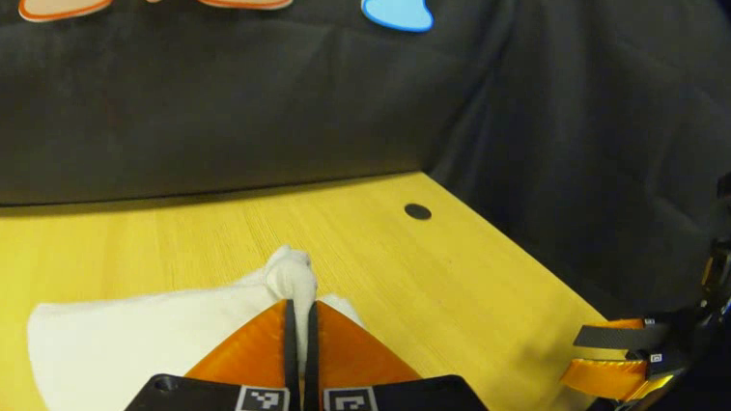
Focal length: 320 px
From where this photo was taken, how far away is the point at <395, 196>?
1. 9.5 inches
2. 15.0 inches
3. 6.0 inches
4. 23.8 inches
4
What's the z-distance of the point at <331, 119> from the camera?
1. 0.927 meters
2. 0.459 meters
2
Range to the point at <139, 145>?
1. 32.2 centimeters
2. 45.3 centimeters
1
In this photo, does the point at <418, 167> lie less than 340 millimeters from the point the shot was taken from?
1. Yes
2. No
2
